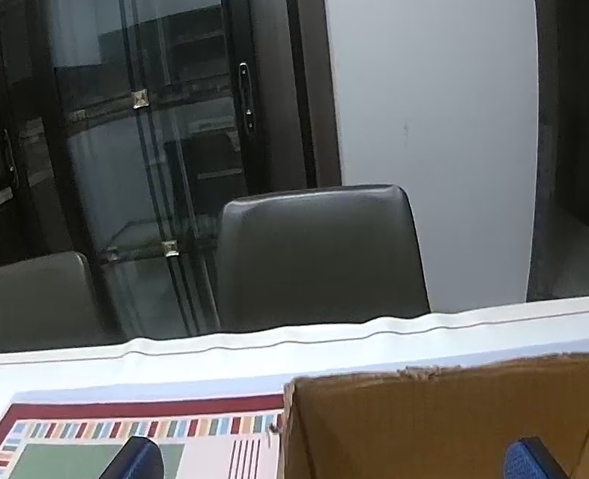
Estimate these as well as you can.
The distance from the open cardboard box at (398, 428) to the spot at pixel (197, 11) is 1.31 m.
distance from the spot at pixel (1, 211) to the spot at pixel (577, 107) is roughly 3.50 m
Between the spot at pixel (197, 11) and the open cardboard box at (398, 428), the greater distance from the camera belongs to the spot at pixel (197, 11).
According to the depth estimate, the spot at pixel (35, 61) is 1.29 m from the camera.
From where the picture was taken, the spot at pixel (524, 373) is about 0.26 m away.
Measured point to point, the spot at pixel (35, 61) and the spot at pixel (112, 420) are 1.32 m apart.
